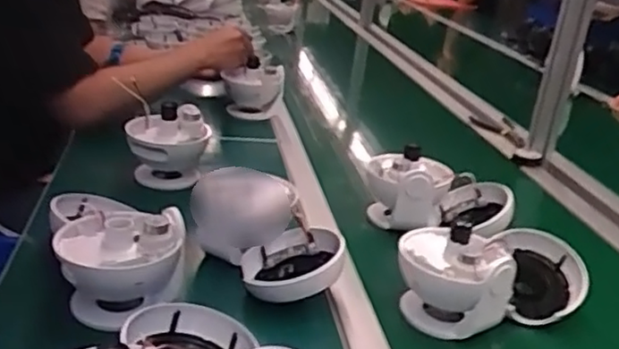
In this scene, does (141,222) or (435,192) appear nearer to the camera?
(141,222)

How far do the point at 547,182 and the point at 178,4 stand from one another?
146.0 centimetres

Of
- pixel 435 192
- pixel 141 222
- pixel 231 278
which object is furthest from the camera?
pixel 435 192

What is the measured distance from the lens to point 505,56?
7.611 ft

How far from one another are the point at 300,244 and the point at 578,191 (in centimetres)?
60.3

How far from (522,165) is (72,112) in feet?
2.646

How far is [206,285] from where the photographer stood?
748 millimetres

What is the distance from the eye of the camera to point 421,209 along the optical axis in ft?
2.893

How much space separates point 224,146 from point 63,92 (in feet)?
0.910

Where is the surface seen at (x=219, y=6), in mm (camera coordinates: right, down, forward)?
(-285, -531, 2100)

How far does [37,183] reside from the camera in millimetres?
1245

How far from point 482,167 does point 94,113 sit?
2.389ft

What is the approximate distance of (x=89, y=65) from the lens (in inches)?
44.21

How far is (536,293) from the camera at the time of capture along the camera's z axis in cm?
76.4

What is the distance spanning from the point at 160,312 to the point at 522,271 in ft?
1.393

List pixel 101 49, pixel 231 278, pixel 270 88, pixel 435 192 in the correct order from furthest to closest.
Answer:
pixel 101 49, pixel 270 88, pixel 435 192, pixel 231 278

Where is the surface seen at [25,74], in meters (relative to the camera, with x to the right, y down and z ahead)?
(-0.497, -0.174, 1.160)

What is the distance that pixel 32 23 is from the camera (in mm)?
1098

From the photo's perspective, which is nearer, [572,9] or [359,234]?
[359,234]

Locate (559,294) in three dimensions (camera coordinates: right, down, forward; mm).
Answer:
(286, 138, 759)

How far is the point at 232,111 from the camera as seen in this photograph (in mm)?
1297

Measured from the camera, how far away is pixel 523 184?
4.014 ft

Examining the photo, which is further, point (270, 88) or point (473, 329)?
point (270, 88)
